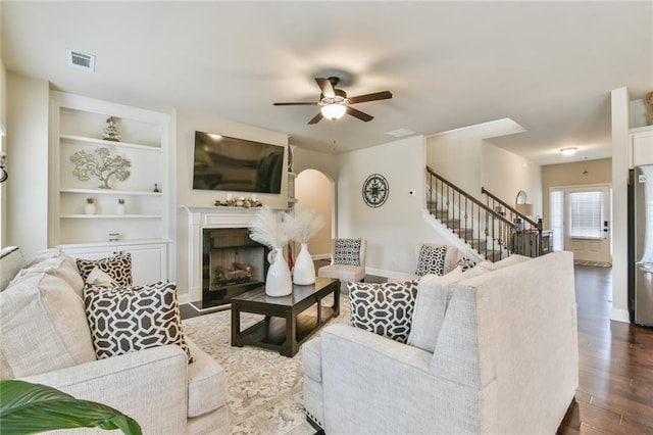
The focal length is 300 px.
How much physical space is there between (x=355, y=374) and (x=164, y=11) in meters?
2.68

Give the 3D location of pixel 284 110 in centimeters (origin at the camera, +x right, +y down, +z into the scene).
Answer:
(-59, -147, 420)

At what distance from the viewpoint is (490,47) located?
2629mm

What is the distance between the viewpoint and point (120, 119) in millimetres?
4219

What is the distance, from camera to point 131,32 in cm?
243

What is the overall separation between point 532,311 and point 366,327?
30.4 inches

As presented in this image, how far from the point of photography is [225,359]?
256 cm

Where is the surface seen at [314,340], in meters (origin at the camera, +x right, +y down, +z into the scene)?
(-0.07, 0.71, 1.76)

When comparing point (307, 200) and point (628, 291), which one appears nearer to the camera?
point (628, 291)

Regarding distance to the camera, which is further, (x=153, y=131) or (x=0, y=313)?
(x=153, y=131)

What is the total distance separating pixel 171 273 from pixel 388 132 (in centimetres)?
415

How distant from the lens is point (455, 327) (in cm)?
110

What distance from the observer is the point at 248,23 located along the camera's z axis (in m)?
2.33

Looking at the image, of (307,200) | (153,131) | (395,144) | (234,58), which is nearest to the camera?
(234,58)

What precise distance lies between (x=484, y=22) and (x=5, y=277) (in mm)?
3436

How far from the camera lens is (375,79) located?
3.24m

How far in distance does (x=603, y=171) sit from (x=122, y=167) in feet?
34.8

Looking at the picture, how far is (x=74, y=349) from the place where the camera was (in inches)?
47.8

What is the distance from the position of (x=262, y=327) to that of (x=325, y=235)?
5541 mm

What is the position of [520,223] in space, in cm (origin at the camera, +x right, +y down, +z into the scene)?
(351, 10, 548)

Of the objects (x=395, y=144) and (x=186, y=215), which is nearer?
(x=186, y=215)

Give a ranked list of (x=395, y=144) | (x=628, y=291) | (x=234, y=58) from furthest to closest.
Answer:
(x=395, y=144) > (x=628, y=291) > (x=234, y=58)

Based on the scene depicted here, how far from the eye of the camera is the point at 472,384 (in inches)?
41.8
